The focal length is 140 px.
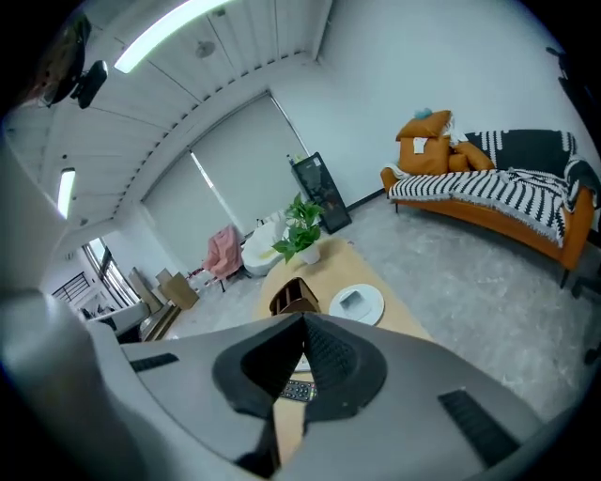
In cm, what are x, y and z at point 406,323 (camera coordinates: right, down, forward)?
(23.1, 18.1, 25.0)

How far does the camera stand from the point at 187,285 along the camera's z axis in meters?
2.440

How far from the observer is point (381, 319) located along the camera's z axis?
292mm

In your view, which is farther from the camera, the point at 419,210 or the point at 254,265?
the point at 254,265

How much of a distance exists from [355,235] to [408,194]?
2.418 feet

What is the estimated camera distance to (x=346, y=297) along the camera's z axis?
0.389 m

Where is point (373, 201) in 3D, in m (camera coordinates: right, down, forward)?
(1.219, -0.704, 2.248)

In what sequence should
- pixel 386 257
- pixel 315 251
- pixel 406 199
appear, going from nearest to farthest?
1. pixel 315 251
2. pixel 386 257
3. pixel 406 199

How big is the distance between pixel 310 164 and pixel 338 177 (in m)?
0.751

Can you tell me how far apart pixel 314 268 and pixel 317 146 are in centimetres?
215.2

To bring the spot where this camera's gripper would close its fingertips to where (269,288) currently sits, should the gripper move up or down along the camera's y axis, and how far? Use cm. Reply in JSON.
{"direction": "down", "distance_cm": 18.0}

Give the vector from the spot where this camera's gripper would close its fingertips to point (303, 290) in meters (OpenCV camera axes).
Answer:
(0.011, 0.076, 0.261)

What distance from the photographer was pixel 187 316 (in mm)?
2084

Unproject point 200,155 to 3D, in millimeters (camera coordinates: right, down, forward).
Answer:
(-1842, -1577, 2017)

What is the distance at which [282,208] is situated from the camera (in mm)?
2468

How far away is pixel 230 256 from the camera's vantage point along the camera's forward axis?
2.024 m

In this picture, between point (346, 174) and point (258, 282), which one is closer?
point (258, 282)

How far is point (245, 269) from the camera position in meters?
2.529

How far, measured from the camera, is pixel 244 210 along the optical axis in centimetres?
245.2

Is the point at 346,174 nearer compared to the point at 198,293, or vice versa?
the point at 346,174

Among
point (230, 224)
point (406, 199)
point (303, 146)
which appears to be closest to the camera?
point (406, 199)

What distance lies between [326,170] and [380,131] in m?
1.234

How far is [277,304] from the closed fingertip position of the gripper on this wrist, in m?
0.332

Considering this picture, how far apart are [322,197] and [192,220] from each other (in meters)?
2.503

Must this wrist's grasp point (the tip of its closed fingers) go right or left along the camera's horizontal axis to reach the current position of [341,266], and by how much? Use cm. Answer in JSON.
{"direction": "right", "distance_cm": 16.3}

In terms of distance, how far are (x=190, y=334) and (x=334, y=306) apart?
229.2 centimetres

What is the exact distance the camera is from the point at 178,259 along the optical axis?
2.619m
